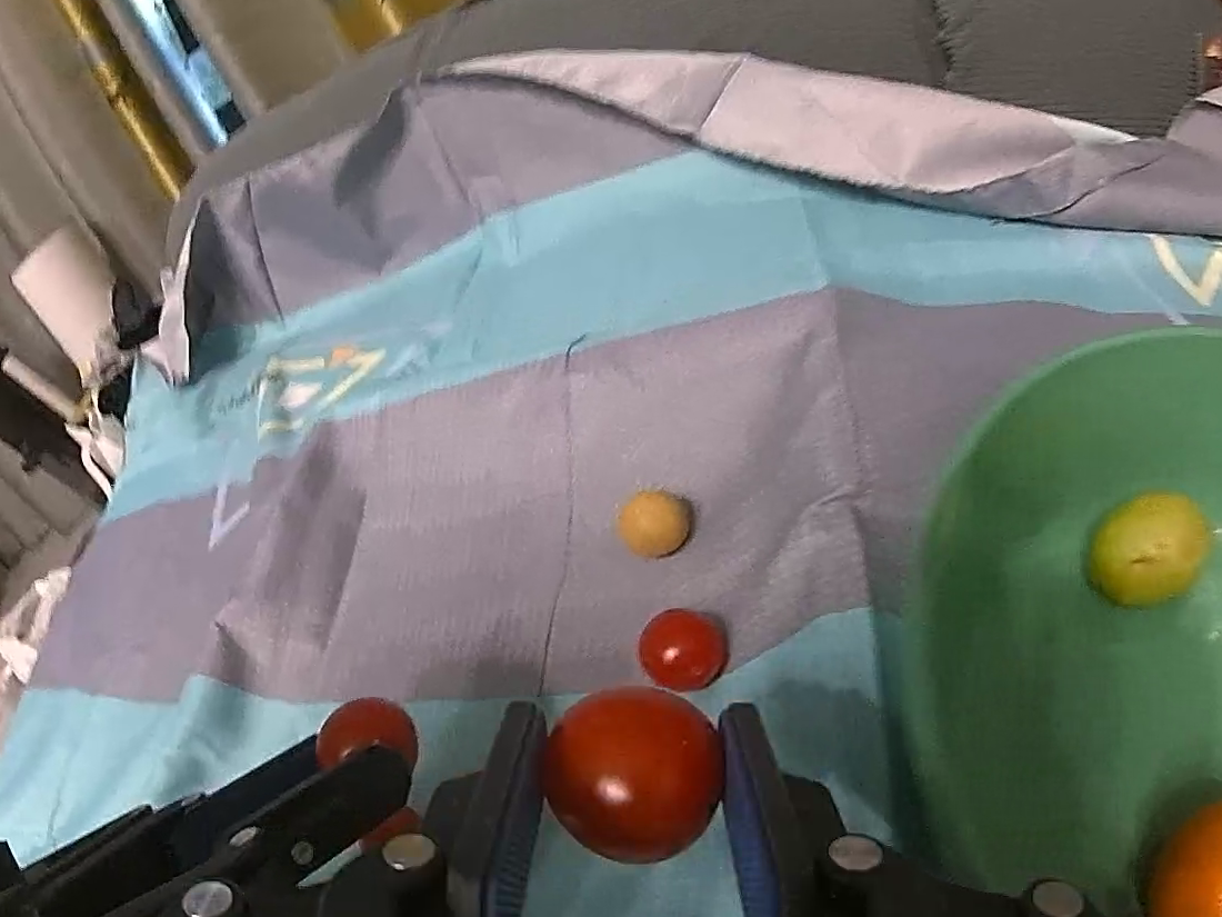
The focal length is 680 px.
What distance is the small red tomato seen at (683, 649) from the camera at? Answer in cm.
21.1 cm
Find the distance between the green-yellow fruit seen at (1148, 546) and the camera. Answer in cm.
16.4 cm
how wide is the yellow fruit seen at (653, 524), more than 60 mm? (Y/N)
N
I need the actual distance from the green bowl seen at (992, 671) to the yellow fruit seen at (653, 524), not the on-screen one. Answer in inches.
5.1 in
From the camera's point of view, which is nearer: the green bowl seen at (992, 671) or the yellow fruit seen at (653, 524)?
The green bowl
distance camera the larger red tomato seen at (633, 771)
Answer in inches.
4.0 in
